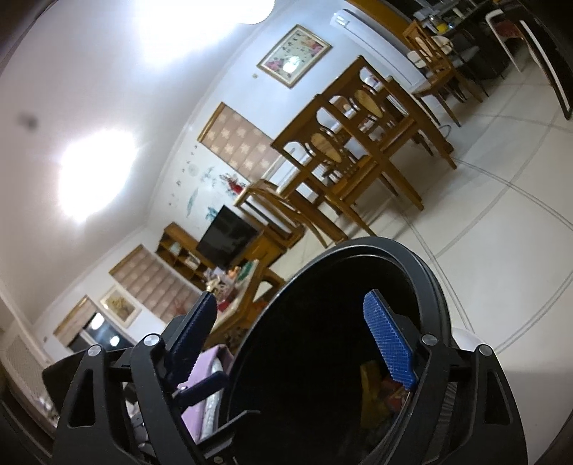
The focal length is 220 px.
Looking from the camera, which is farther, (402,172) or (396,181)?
(402,172)

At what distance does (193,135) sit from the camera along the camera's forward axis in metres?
3.57

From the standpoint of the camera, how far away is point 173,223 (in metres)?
4.55

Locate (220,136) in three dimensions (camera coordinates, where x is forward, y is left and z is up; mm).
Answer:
(3536, 1202, 1860)

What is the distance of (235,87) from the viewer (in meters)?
3.06

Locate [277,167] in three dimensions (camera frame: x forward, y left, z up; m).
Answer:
(3.658, 0.171, 1.239)

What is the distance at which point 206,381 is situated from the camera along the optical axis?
0.19 metres

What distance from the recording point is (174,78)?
2.23 m

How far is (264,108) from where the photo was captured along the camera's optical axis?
319.9cm

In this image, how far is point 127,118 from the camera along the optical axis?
2.05m

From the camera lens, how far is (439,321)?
0.09m

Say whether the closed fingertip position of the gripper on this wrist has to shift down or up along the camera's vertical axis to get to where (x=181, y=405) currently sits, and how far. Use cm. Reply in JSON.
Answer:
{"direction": "down", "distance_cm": 13.3}

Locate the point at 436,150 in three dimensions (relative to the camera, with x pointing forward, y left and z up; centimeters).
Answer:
(166.0, -143.5, 86.5)

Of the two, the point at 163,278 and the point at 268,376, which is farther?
the point at 163,278

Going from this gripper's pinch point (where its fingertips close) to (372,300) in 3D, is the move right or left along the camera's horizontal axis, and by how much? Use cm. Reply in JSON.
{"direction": "right", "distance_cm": 4.4}

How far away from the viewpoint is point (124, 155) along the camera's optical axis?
2529 millimetres

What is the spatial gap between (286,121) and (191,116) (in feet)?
5.93

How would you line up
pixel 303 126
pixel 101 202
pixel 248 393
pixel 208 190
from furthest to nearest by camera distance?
1. pixel 208 190
2. pixel 101 202
3. pixel 303 126
4. pixel 248 393

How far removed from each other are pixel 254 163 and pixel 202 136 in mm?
1163

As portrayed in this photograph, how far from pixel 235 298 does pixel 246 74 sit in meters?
3.46

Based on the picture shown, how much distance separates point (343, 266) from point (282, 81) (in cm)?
372.4

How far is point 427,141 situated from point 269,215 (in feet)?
9.03

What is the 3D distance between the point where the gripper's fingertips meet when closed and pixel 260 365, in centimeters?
22.8

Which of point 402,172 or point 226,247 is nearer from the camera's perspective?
point 402,172

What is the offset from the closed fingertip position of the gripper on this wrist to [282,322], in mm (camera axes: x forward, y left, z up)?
(183, 8, -84)

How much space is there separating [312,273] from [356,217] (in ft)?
4.32

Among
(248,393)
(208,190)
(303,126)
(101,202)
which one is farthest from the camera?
(208,190)
